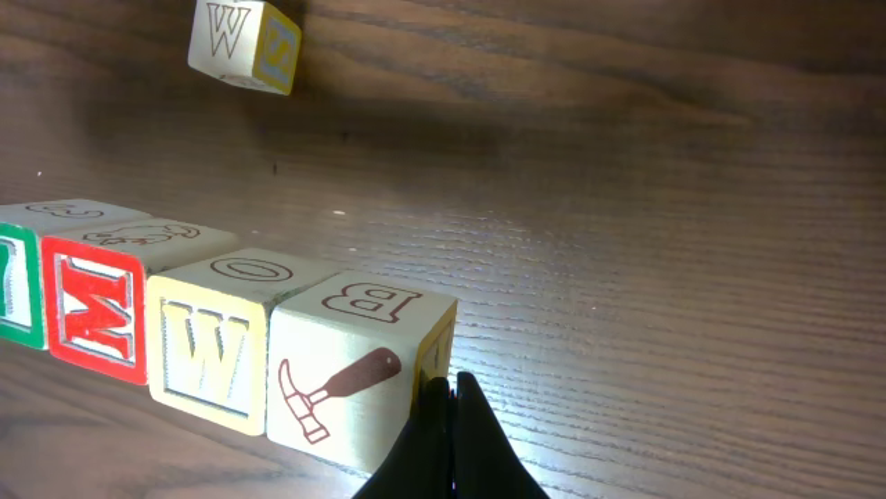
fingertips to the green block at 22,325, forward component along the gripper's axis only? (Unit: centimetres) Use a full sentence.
For the fingertips to be even with the green block at 22,325, the arm must advance 2.3 centimetres.
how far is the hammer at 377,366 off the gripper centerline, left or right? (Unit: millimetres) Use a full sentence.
The horizontal offset in the image from the tool tip to the hammer at 377,366 is 11 millimetres to the left.
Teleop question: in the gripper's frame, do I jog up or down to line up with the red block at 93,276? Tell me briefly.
It's up in the gripper's frame.
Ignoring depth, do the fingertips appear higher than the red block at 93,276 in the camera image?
No.
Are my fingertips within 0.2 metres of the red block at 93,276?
Yes.
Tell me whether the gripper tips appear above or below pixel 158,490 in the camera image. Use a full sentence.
The gripper tips appear above pixel 158,490 in the camera image.
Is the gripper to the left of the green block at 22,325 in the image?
No.
